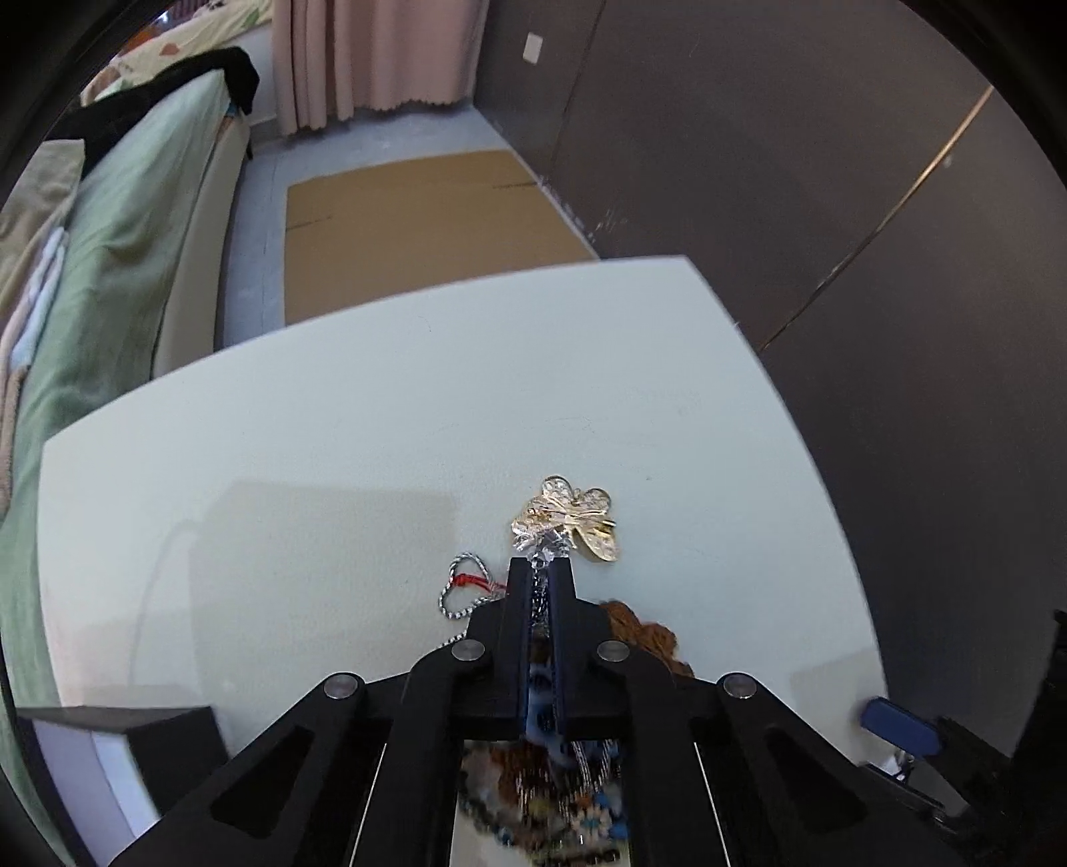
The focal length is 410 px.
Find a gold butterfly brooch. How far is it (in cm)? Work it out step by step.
Position in the image: (568, 510)
Edges: (523, 508), (614, 523)
Size in pixels = sqrt((614 - 523)**2 + (523 - 508)**2) = 92 px
Real size ~ 3.6 cm
Distance = focal length * real size / size in pixels = 410 * 3.6 / 92 = 16.0 cm
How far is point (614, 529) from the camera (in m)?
0.161
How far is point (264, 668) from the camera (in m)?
0.115
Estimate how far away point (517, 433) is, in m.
0.169
